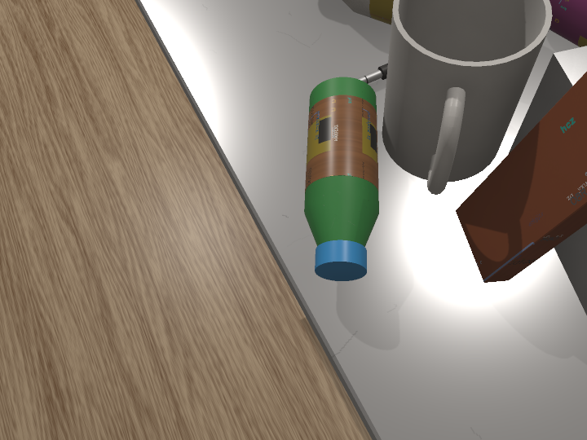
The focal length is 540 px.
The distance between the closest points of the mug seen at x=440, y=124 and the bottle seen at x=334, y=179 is 0.5 cm.
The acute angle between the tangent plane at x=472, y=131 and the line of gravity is 0°.
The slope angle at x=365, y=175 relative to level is 40°.
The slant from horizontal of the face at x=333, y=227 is 27°.
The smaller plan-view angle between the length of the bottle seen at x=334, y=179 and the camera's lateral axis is 87°.
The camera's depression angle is 62°.
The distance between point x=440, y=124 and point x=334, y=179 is 6.8 cm.
